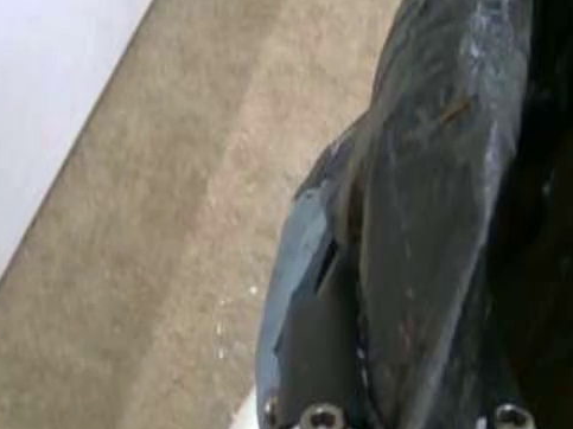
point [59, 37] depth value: 54.3 centimetres
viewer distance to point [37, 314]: 53.2 centimetres
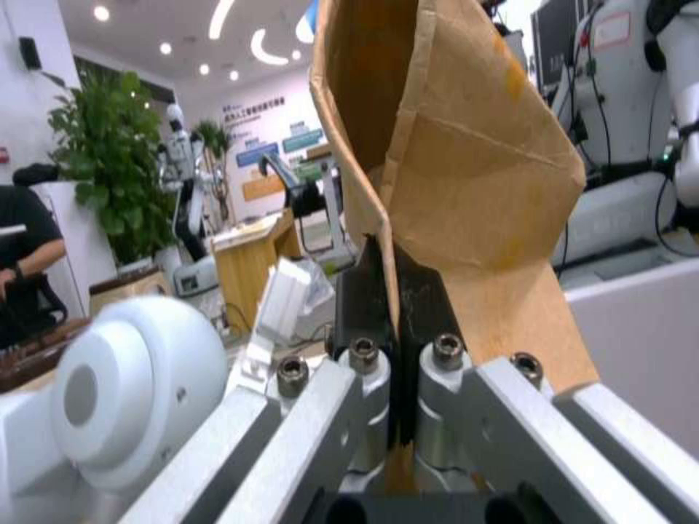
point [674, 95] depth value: 86.8 centimetres
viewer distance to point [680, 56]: 84.7 centimetres
